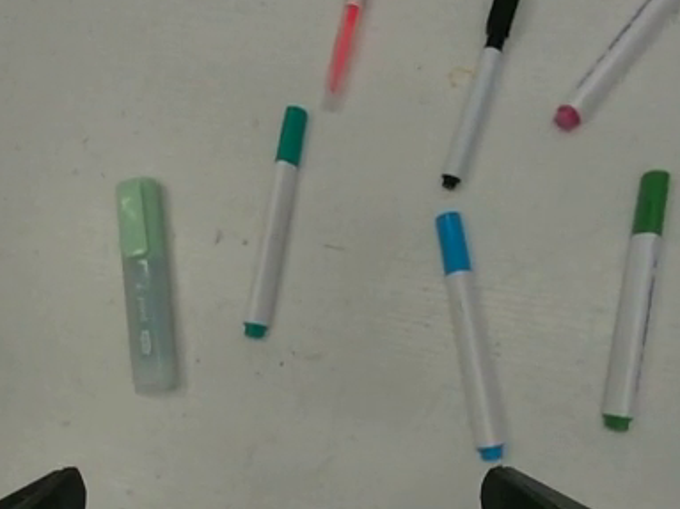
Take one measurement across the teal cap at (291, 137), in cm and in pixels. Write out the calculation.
True size ≈ 3.0 cm
Opposite edges: (288, 162), (297, 106)
Size in pixels = √((297 - 288)² + (162 - 106)²) = 57 px
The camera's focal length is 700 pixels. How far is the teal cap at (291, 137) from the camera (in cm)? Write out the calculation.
Distance from the camera = focal length · true size / size in pixels = 700 · 3.0 / 57 = 36.8 cm
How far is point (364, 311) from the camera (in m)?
0.359
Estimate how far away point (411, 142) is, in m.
0.357
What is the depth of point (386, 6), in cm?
36.3
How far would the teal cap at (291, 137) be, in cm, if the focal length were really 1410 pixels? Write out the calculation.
Distance from the camera = focal length · true size / size in pixels = 1410 · 3.0 / 57 = 74.2 cm
